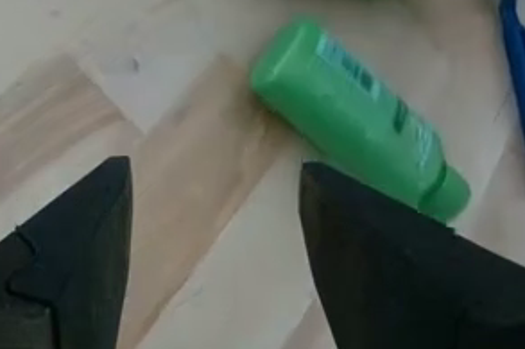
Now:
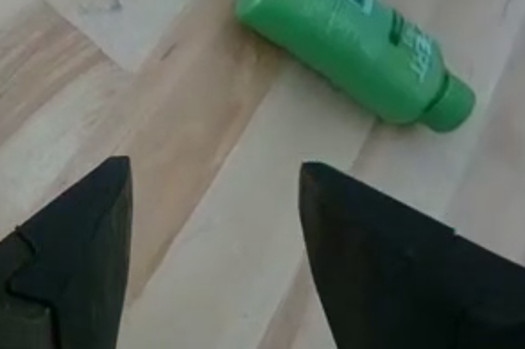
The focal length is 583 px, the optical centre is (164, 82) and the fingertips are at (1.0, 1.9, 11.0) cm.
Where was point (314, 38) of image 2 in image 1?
[321, 117]
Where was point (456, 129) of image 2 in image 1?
[452, 219]
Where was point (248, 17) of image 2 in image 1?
[260, 90]
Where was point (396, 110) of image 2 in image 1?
[397, 193]
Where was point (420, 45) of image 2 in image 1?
[421, 134]
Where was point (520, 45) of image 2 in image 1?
[515, 144]
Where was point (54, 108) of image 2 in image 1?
[66, 161]
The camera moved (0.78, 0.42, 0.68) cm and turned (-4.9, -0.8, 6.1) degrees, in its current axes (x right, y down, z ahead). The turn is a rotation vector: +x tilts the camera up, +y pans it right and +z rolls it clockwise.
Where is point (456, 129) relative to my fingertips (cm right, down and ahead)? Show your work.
Match in image 1: (452, 219)
Lens distortion: small, but the parallax is too slight for a reliable depth
Depth ~ 22.2 cm
Right of the camera = (x - centre x) * depth / focal length = (456 - 164) * 22.2 / 583 = 11.1 cm
Down from the camera = (y - centre y) * depth / focal length = (129 - 82) * 22.2 / 583 = 1.8 cm
From the fingertips = (right, down, depth) - fingertips = (11.1, 1.8, 22.2) - (1.0, 1.9, 11.0) = (10.1, -0.1, 11.2) cm
Would closing now pinch that exact spot? no
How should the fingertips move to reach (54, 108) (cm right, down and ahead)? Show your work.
Match in image 1: (66, 161)
Lens distortion: small
With the camera's turn undone = (66, 161) rotated by (4.9, 0.8, -6.1) degrees = (81, 120)
Disparity in x = 81 - 54 = 27 px
Pixels from centre = 81 - 164 = -83 px
Depth = (focal length * move right - pixels from centre * move ahead) / disparity = (583 * 0.78 - (-83) * 0.68) / 27 = (454.74 - (-56.44)) / 27 = 511.18 / 27 = 18.9 cm
Right of the camera = (x - centre x) * depth / focal length = (54 - 164) * 18.9 / 583 = -3.6 cm
Down from the camera = (y - centre y) * depth / focal length = (108 - 82) * 18.9 / 583 = 0.8 cm
From the fingertips = (right, down, depth) - fingertips = (-3.6, 0.8, 18.9) - (1.0, 1.9, 11.0) = (-4.6, -1.1, 7.9) cm
Would closing now pinch that exact spot? no
